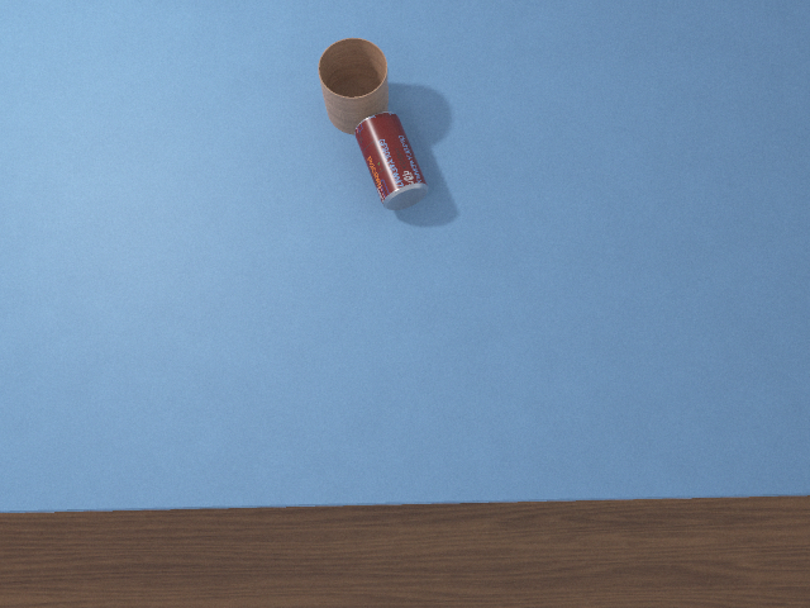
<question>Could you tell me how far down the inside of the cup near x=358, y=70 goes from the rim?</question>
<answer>~0.094 m.</answer>
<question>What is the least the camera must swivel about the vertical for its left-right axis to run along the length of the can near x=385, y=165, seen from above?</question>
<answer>~69 deg.</answer>
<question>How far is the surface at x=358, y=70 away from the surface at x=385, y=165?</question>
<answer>~0.176 m.</answer>
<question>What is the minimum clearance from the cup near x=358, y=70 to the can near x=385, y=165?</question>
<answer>~0.007 m.</answer>
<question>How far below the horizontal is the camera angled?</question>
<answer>~74 deg.</answer>
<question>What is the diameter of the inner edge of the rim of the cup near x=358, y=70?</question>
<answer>~0.089 m.</answer>
